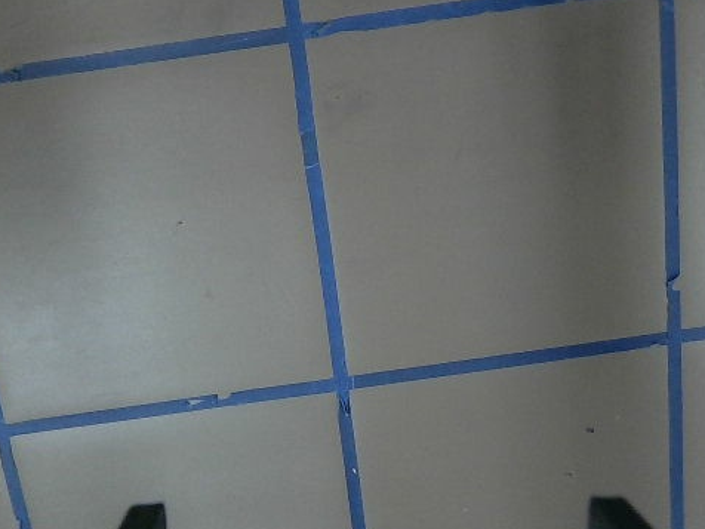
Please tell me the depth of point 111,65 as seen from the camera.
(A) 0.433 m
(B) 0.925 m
(A)
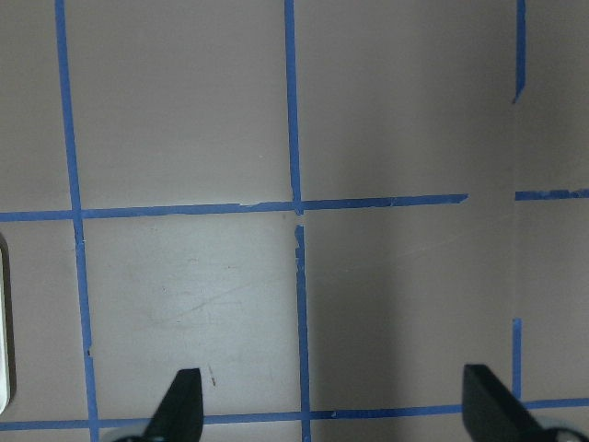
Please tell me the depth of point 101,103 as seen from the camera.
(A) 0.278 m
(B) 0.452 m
(B)
